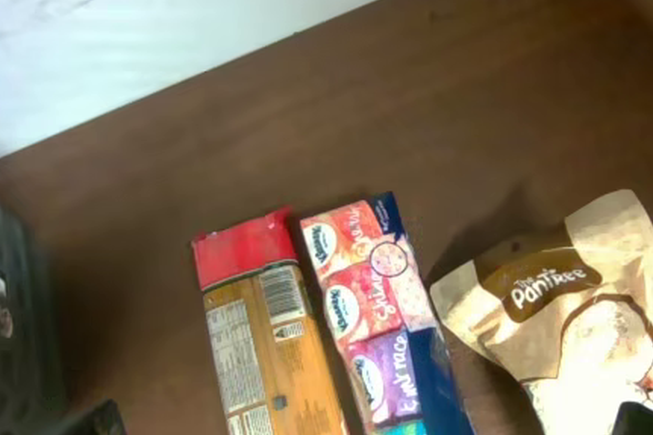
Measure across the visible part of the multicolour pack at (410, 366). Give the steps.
Real size ≈ 6.2 cm
Opposite edges: (354, 385), (446, 355)
Size in the image = √((446 − 354)² + (385 − 355)²) = 97 px
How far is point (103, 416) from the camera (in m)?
0.09
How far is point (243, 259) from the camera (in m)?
0.39
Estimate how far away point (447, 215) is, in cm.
41.7
